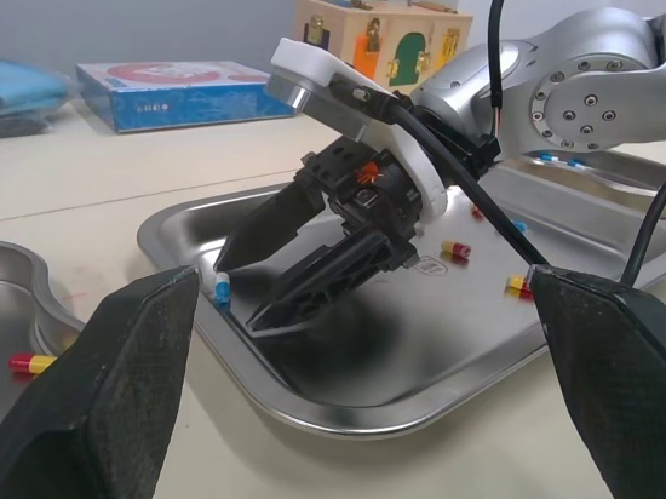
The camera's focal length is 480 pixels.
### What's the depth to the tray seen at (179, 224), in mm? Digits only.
286

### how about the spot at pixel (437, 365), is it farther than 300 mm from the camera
No

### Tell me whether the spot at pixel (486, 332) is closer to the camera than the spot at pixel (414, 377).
No

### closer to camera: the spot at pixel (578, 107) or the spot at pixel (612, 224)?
spot at pixel (578, 107)

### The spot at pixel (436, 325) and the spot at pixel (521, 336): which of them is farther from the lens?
spot at pixel (436, 325)

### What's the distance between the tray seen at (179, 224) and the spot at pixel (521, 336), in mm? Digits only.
197

